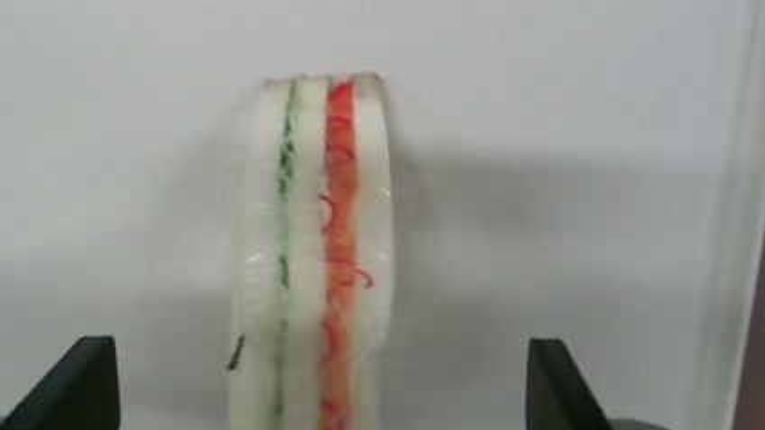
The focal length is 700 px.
Shift needed to aim at the tray at (13, 82), excluding any forward motion in cm?
13.0 centimetres left and 5.0 centimetres up
How far is the sandwich at (313, 306) laterally from where the fingertips are in cm?
1.0 centimetres left
Teleop check — nudging the hand 20 centimetres forward, would it still be short of the tray at (13, 82)? Return a boolean.
false
